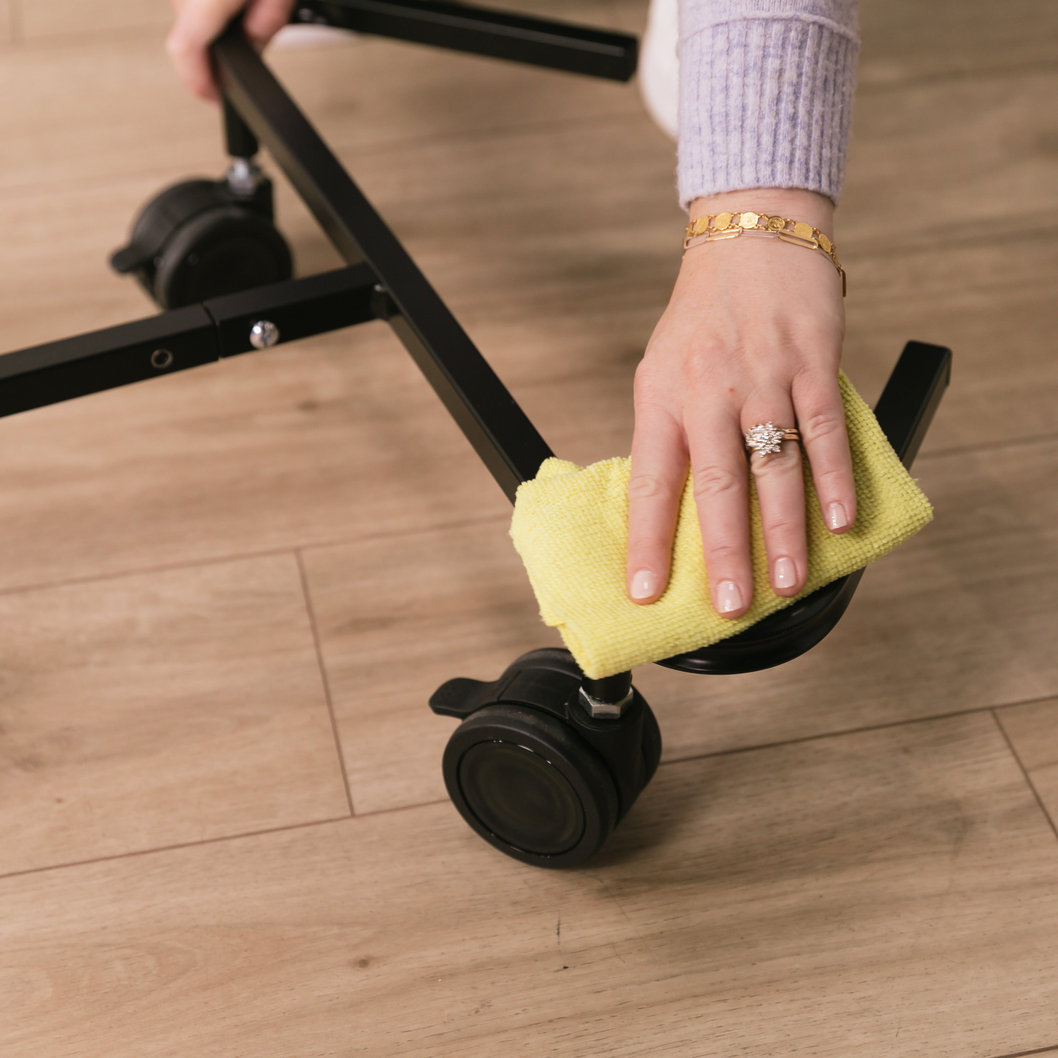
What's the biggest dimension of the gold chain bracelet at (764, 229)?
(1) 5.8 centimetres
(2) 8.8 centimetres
1
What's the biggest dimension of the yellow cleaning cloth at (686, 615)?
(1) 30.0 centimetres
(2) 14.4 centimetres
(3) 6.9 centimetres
2
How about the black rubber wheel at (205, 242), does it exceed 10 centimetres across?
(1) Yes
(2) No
2
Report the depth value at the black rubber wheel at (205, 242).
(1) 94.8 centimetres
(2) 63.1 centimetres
1
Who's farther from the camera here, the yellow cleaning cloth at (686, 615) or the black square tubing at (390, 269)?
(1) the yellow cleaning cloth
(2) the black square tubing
2
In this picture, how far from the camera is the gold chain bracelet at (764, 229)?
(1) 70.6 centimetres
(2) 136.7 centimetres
1
